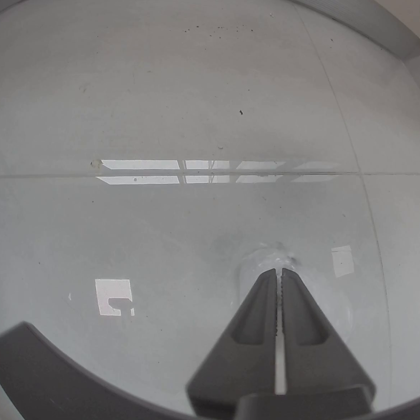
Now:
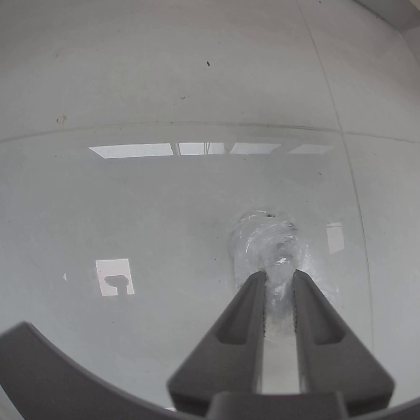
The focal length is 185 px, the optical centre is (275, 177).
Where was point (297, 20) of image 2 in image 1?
[313, 61]
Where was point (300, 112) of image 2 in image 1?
[324, 157]
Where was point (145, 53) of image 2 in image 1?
[178, 98]
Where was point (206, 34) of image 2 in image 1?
[234, 79]
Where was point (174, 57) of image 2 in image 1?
[207, 103]
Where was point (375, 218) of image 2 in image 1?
[391, 252]
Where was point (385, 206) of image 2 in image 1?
[400, 239]
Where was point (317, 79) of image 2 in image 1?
[336, 122]
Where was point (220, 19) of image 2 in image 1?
[245, 63]
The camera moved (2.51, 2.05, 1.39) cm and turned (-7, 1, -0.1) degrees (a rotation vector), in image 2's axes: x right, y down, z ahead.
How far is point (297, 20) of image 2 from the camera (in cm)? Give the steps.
Match in image 1: (313, 61)
Lens distortion: too large to triangulate
Estimated depth ≈ 23.0 cm
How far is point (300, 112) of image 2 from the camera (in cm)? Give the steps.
Match in image 1: (324, 157)
Lens distortion: small
Without the rotation = (324, 157) rotated by (7, -1, 0.1) degrees = (322, 134)
Parallax in x = 322 - 300 = 22 px
Pixels from centre = 322 - 275 = 47 px
Depth = (focal length * move right - pixels from centre * move ahead) / parallax = (185 * 2.51 - 47 * 1.39) / 22 = (464.35 - 65.33) / 22 = 399.02 / 22 = 18.1 cm
